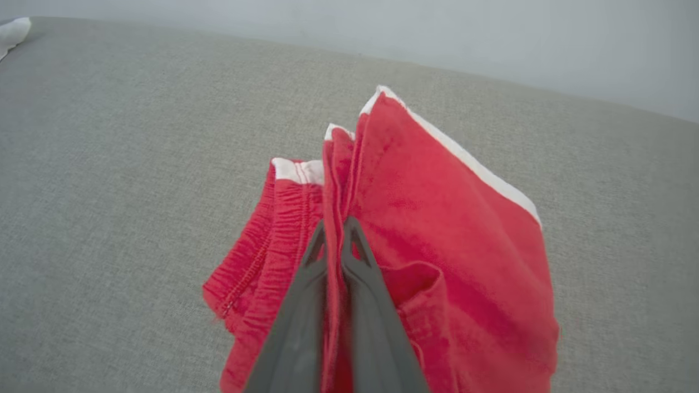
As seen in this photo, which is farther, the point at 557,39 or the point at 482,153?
the point at 557,39

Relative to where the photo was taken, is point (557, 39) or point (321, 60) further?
point (557, 39)

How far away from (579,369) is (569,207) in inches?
4.30

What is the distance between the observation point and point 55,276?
0.163 m

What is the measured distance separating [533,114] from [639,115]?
0.397ft

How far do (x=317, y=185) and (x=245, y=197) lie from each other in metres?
0.077

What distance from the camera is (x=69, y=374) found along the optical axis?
138 mm

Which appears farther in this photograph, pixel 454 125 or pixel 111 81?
pixel 111 81

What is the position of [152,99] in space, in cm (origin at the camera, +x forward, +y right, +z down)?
(24.6, -17.8, -8.8)

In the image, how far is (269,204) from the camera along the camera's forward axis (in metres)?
0.151

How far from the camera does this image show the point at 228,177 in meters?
0.200

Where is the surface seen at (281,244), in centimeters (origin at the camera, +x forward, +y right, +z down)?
(12.6, -3.2, 2.3)

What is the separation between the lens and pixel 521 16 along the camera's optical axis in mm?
354

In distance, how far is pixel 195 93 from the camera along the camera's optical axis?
251mm

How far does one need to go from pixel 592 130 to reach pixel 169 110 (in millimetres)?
377

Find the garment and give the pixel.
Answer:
[436, 230]

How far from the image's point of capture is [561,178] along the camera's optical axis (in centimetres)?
20.8

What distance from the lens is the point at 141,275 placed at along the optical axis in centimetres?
16.3
